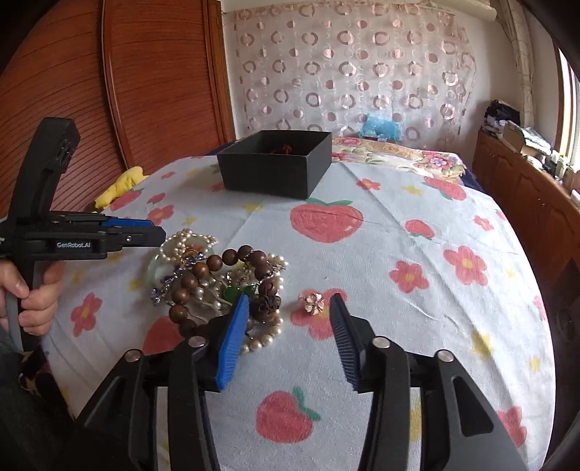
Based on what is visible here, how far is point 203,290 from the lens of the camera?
158 mm

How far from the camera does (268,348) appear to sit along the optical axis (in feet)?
0.444

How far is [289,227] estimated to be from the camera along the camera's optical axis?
0.230 metres

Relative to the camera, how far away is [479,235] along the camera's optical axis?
19.6 cm

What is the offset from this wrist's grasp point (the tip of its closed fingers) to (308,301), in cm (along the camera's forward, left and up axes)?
(2.0, -1.2, -0.3)

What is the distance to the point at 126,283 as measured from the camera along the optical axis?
7.22 inches

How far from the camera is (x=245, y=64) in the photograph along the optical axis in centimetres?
166.3

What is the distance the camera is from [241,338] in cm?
9.4

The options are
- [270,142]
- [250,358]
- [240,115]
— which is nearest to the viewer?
[250,358]

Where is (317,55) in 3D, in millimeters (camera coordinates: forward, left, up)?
(1444, -250, 1681)

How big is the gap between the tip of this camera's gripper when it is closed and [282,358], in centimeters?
3.7

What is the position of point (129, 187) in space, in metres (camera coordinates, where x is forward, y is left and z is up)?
(0.549, 0.497, 0.176)

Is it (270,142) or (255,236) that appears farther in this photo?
(270,142)

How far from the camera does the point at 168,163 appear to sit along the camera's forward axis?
0.958 meters

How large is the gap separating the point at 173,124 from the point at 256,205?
3.356 feet

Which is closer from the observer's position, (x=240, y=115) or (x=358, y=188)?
(x=358, y=188)

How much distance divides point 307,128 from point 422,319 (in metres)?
2.186

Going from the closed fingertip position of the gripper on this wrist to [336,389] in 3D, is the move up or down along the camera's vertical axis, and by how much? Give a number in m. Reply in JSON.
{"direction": "down", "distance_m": 0.050}

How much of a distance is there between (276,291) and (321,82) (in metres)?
2.114

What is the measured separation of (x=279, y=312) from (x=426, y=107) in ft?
7.013

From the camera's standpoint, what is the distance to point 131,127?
2.245ft

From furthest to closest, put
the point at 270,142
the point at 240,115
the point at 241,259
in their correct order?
the point at 240,115
the point at 270,142
the point at 241,259

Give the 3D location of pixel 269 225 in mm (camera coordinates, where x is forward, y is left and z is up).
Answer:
(236, 21, 20)

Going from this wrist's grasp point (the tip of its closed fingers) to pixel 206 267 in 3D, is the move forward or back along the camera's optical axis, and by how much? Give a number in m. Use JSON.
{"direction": "forward", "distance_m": 0.036}

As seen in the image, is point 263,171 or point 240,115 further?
point 240,115

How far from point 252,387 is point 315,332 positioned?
5.6cm

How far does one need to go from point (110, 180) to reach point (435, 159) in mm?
1672
